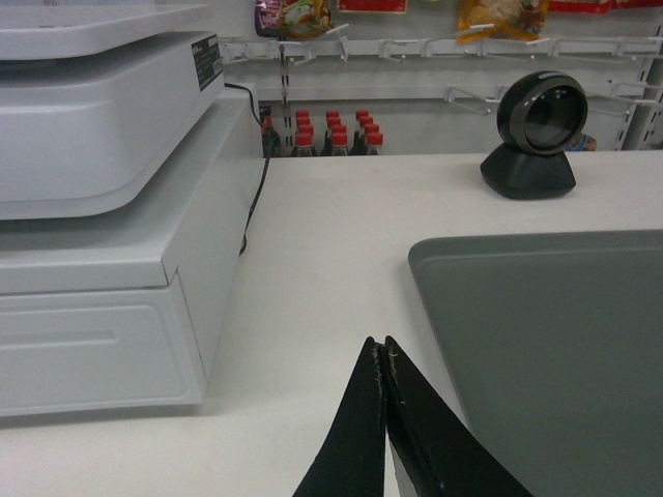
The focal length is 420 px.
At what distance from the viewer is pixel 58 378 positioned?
0.21 m

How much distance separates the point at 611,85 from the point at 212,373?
123.0 cm

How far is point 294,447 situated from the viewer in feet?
0.74

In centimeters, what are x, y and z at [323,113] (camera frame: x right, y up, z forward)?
(-3.3, 37.6, 111.0)

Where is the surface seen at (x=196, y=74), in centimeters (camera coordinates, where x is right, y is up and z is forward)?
(-10.1, 13.1, 30.3)

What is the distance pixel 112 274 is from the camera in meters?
0.18

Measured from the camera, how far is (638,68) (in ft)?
3.44

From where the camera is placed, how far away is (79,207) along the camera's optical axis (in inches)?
6.74

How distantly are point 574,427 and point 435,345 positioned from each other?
95 millimetres

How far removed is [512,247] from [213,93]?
0.30 metres

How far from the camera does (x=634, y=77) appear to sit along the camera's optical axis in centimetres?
105.6

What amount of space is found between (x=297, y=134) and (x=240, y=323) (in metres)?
0.68

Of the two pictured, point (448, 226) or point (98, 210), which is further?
point (448, 226)

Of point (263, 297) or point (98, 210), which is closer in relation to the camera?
point (98, 210)

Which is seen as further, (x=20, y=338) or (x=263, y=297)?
(x=263, y=297)

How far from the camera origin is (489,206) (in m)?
0.49

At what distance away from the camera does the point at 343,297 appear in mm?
343

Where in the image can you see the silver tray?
(549, 352)
